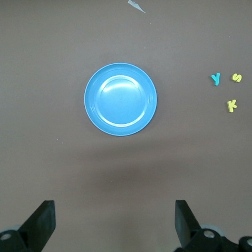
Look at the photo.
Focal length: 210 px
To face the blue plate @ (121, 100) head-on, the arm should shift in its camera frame up.
